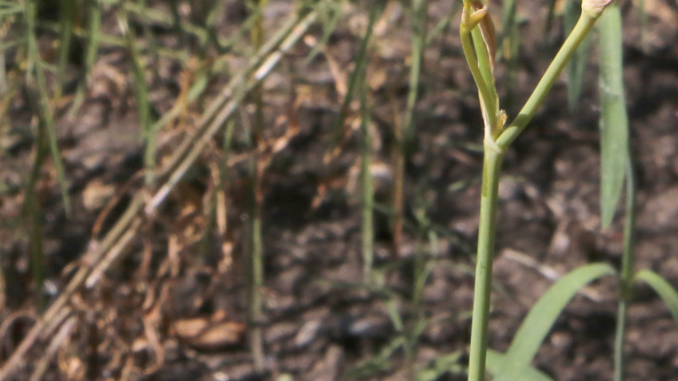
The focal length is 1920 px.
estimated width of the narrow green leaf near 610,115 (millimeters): 6
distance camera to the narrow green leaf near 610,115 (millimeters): 486
